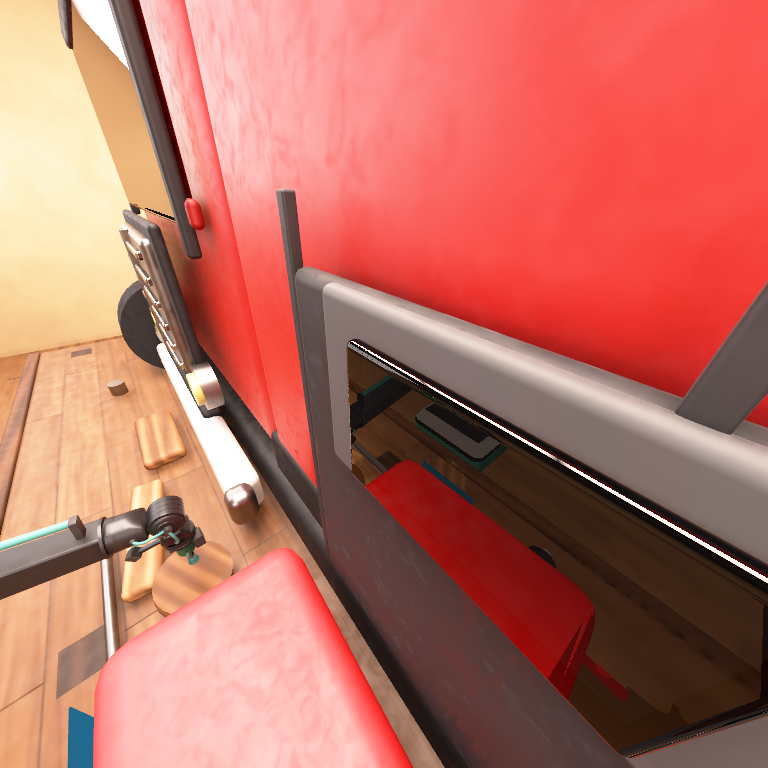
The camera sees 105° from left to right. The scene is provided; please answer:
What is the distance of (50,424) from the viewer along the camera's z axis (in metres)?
1.324

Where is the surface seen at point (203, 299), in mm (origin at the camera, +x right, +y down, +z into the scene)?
(-621, -291, 1009)

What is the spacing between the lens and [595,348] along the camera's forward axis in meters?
0.169

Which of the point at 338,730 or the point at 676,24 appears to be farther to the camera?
the point at 338,730

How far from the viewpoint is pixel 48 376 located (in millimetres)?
1652

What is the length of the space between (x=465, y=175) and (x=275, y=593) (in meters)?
0.671

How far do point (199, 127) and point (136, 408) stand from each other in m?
1.401

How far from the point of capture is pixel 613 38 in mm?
126

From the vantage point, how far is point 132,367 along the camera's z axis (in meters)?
1.765

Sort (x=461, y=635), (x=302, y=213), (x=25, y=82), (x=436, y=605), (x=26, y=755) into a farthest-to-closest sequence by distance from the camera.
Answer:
(x=25, y=82)
(x=26, y=755)
(x=302, y=213)
(x=436, y=605)
(x=461, y=635)

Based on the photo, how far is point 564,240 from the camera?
16.3 cm

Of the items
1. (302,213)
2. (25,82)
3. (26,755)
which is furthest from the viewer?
(25,82)

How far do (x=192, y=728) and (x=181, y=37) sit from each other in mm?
1016

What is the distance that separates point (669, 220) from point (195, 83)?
0.705 metres

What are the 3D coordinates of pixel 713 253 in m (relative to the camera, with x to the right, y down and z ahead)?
(0.140, -0.055, 0.125)

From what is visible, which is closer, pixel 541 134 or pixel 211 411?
pixel 541 134

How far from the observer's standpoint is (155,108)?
537 mm

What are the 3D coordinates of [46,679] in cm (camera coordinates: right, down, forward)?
(-74.1, 64.8, 64.3)

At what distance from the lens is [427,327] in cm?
18.7

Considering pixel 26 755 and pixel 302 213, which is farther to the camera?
pixel 26 755

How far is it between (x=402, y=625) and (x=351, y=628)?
16.60 inches

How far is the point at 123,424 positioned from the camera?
1.340m

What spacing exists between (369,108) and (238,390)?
1.023 meters
